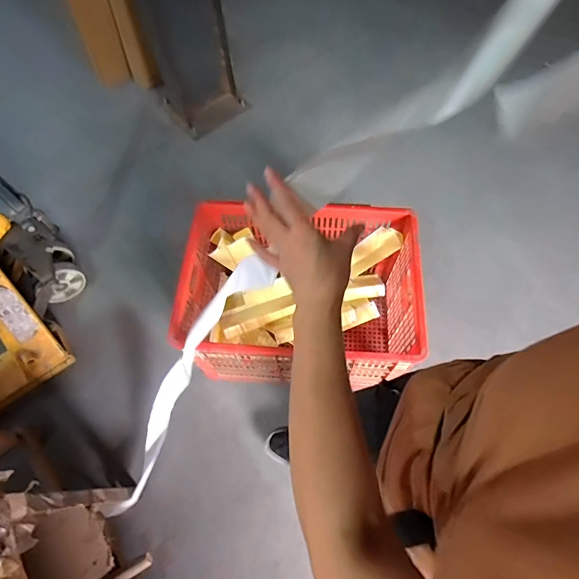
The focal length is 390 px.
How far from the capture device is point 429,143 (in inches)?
71.60

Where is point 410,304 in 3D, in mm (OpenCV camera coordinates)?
(349, 42, 1123)

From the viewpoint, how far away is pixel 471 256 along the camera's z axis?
155.5 cm

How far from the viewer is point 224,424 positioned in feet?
4.282

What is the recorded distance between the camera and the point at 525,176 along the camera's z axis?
4.671 ft

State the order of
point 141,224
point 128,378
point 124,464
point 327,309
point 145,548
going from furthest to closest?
point 141,224
point 128,378
point 124,464
point 145,548
point 327,309

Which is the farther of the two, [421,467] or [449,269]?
[449,269]

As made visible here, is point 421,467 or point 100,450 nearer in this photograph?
point 421,467

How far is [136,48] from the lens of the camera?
5.401 ft

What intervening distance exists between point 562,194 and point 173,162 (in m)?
1.556

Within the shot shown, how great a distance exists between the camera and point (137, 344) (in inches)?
58.41

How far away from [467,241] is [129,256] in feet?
4.472

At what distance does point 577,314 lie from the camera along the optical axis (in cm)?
150.1

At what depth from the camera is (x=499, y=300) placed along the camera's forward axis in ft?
5.004

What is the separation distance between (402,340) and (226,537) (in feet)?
2.645

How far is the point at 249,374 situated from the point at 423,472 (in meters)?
0.919

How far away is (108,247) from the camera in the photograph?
5.104 ft

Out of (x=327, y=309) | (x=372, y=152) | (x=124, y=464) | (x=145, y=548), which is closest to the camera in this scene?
(x=327, y=309)

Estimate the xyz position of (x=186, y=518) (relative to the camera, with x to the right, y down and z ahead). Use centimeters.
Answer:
(-31.8, 70.6, 119.7)

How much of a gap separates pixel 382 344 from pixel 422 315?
37.1 centimetres

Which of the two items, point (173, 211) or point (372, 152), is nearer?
point (173, 211)

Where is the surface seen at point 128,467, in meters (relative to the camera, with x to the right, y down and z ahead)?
(-0.534, 0.589, 1.290)

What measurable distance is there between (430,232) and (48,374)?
1.511 metres
